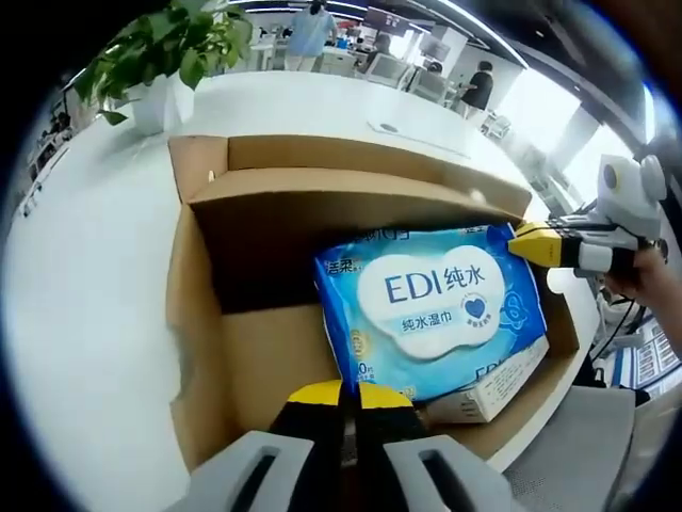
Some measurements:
From the camera, how far is the shoe box at pixel [203, 320]? Roughly is fine. Write numbers in words.

nine centimetres

Estimate the camera's range to the blue wet-wipe pack at pixel [432, 309]. Roughly is fine. Write numbers in words.

thirteen centimetres

please estimate depth for pixel [482, 400]
Roughly is fine. Write numbers in words.

eleven centimetres

Which is closest to the camera between the small white carton at pixel [496, 384] and pixel [521, 301]?

the small white carton at pixel [496, 384]

Report the depth value at pixel [271, 226]. Roughly is fine. Write numbers in words.

twelve centimetres

From where this photo was taken, how far away is pixel [403, 372]? Roughly is fine. Write numbers in words.

twelve centimetres

How far does pixel [394, 236] lie from the point of view of this shot? Roughly is fine. Write numbers in words.

fifteen centimetres

What's the depth of pixel [206, 120] in this frame? Roughly is fine. Write numbers in words.

twenty-eight centimetres

